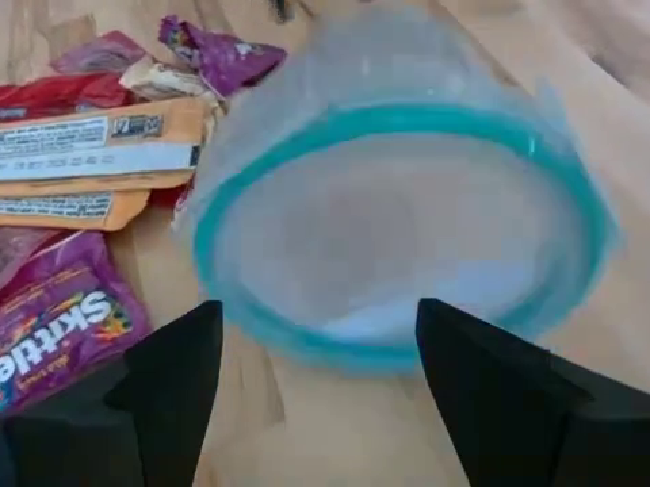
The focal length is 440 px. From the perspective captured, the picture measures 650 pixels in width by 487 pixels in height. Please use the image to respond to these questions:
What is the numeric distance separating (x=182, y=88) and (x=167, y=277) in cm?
10.4

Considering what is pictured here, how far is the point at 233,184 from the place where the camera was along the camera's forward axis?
0.193 m

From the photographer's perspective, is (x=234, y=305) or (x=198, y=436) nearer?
(x=198, y=436)

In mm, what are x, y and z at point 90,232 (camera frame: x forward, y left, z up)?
(198, 112, 5)

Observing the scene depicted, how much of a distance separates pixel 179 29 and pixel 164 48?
0.052m

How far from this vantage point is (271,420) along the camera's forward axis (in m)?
0.161

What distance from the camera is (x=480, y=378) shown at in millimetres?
82

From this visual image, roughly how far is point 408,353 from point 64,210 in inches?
6.77

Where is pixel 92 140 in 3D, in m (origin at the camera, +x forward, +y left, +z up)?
(0.213, 0.119, 0.053)

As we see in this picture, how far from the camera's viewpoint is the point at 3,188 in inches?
8.24

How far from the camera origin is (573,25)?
0.276 metres

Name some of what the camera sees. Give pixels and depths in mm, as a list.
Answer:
- red packet [41, 99]: 240 mm

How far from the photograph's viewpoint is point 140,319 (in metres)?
0.175

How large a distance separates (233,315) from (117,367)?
0.359 feet

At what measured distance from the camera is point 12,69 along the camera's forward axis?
27.6 centimetres

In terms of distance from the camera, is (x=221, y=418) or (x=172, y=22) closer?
(x=221, y=418)

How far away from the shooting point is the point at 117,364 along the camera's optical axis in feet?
0.221

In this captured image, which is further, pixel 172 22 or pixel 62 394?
pixel 172 22
